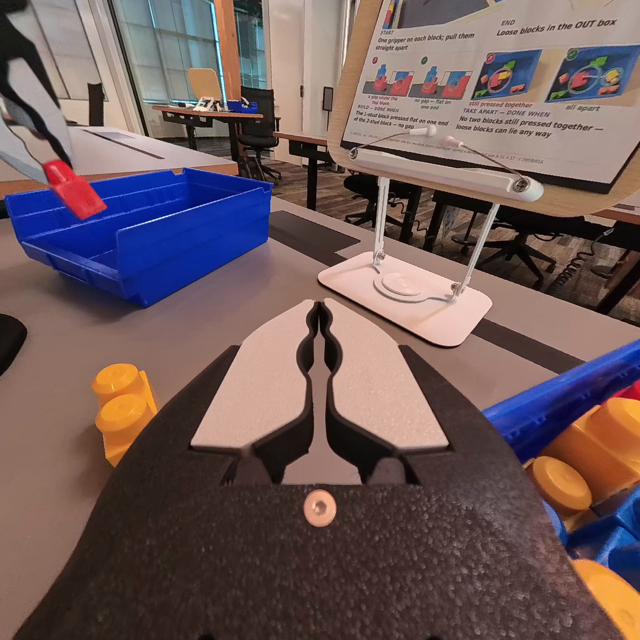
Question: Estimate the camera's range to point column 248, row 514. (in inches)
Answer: 2 in

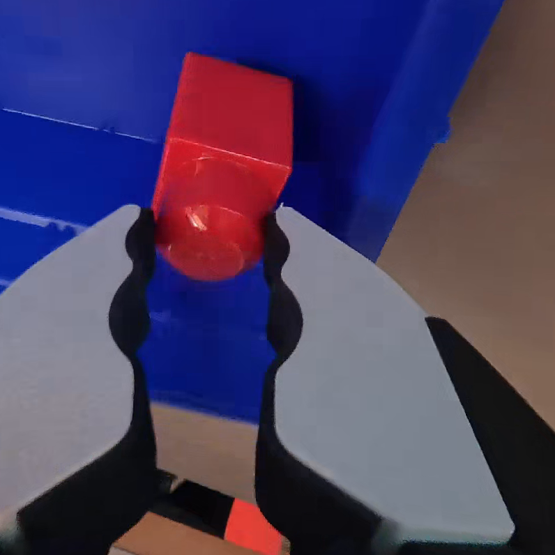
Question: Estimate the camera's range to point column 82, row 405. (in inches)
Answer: 3 in

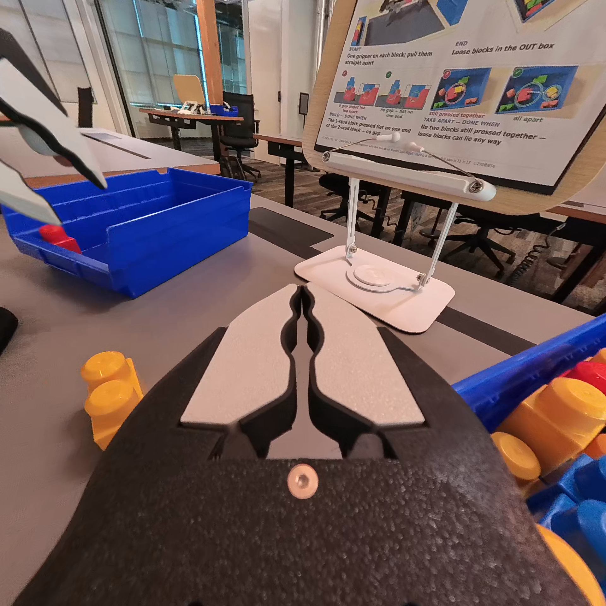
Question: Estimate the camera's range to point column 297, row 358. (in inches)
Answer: 11 in

